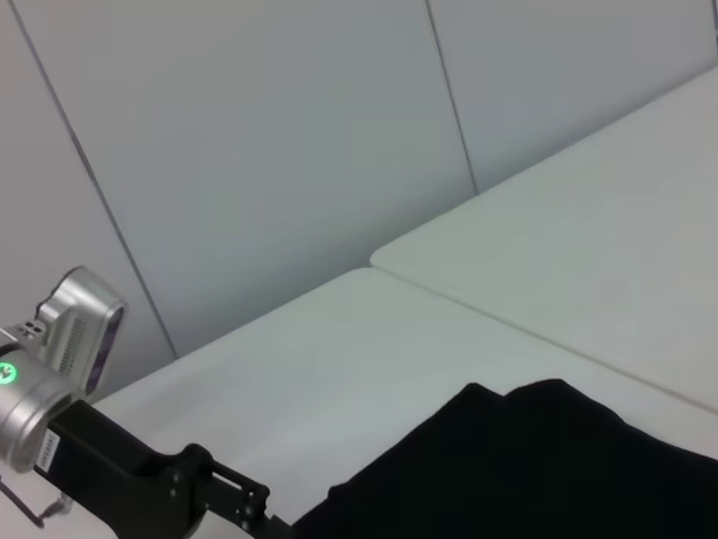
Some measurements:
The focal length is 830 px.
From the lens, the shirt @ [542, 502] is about 48.9 centimeters away.
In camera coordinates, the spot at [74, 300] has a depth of 54.1 centimeters.
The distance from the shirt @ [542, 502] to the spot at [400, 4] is 58.4 centimeters.
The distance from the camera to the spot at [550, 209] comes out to 86.7 centimeters.
